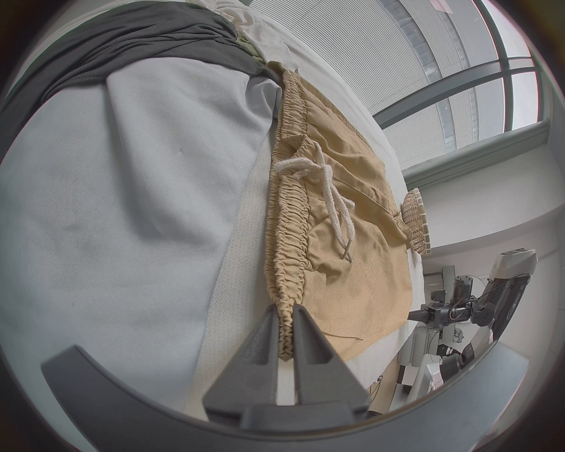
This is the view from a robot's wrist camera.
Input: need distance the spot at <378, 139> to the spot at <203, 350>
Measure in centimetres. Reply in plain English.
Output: The spot at <378, 139> and the spot at <203, 350> sit about 88.2 cm from each other.
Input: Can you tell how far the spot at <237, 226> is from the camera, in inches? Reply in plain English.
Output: The depth of the spot at <237, 226> is 4.2 in.
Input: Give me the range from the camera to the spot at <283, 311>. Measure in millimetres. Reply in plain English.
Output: The camera sees the spot at <283, 311> at a depth of 77 mm.
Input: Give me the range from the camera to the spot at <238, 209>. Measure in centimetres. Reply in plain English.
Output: Along the camera's viewing axis, the spot at <238, 209> is 10.5 cm out.
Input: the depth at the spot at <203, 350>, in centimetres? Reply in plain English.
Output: The spot at <203, 350> lies at roughly 6.9 cm from the camera.
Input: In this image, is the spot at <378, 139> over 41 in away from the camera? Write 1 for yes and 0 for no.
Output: 0
